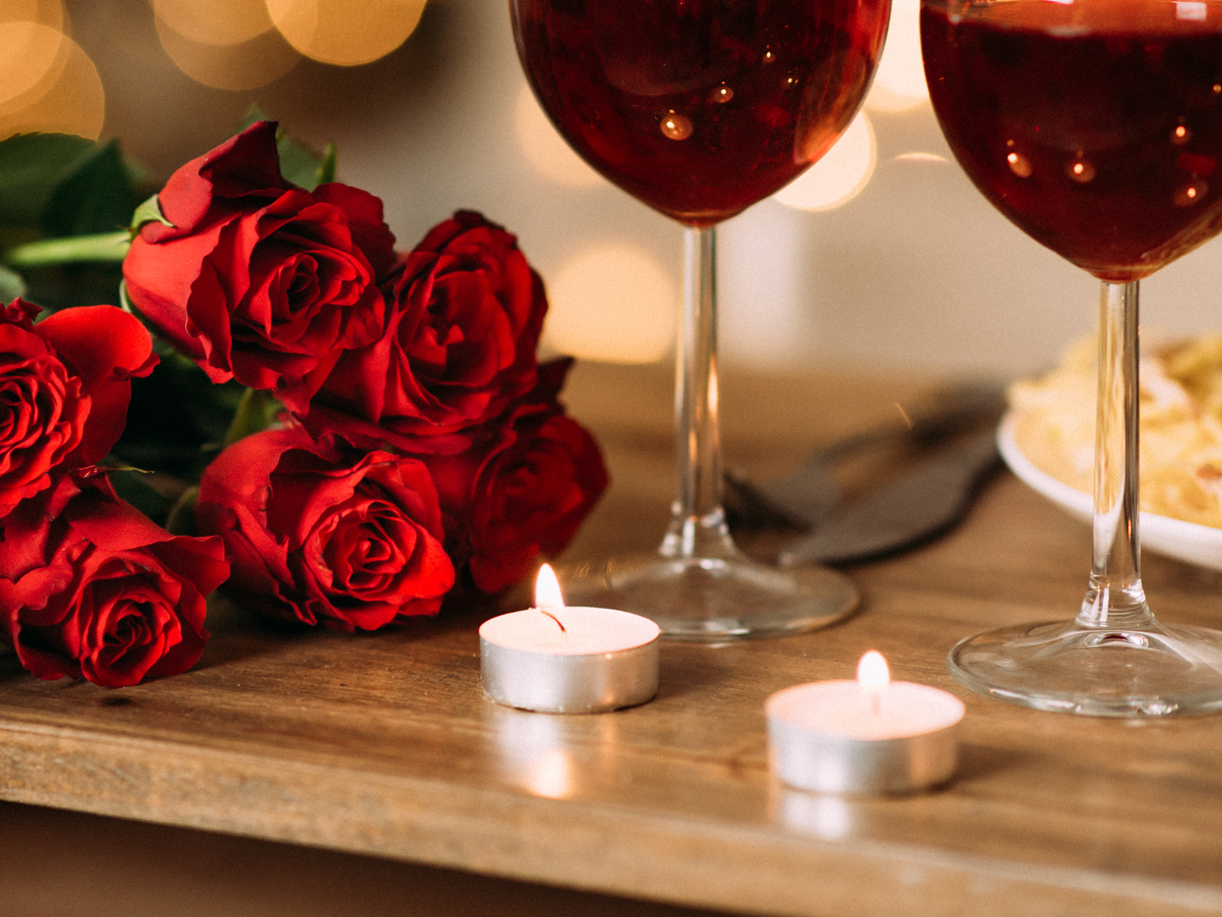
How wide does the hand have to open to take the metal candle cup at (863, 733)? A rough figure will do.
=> About 4 cm
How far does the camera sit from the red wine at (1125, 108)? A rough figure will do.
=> About 61 cm
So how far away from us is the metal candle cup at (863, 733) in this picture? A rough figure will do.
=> About 57 cm
